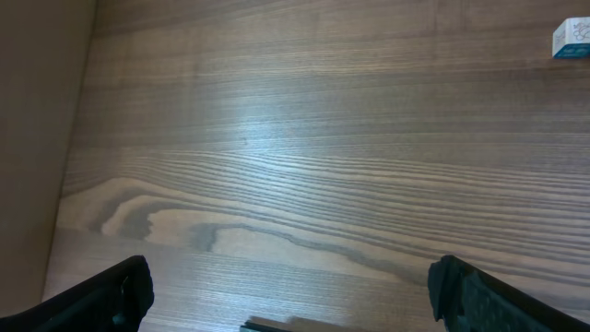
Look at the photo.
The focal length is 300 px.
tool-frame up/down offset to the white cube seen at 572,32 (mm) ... up: 61
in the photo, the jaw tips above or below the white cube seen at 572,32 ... below
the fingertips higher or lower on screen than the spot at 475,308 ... higher
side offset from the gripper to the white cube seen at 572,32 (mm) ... right: 301
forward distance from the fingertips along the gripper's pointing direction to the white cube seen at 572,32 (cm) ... 28
